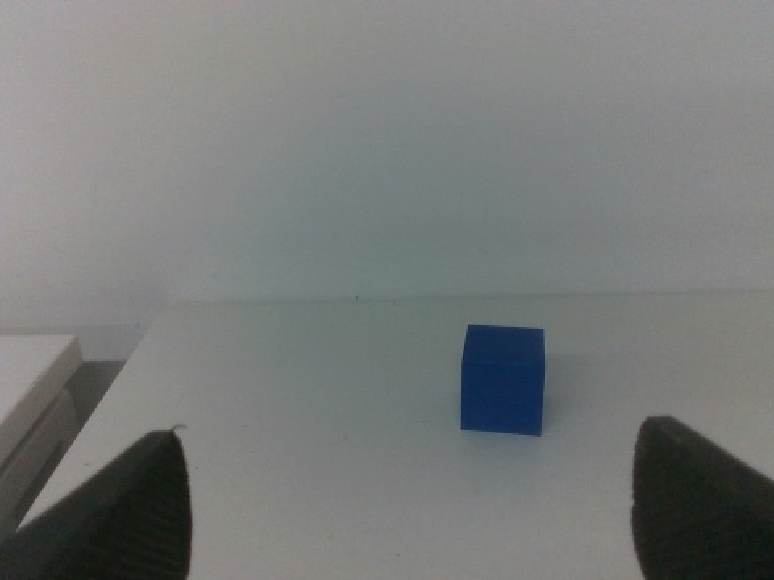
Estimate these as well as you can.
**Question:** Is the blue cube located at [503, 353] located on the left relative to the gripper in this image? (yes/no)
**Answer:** No

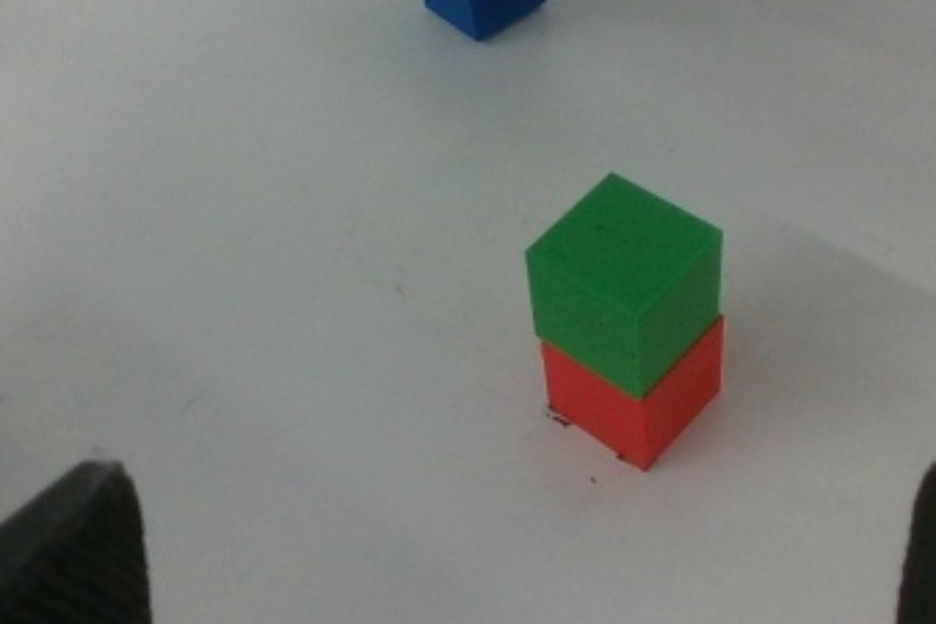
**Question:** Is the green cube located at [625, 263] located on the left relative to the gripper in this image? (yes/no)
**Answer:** No

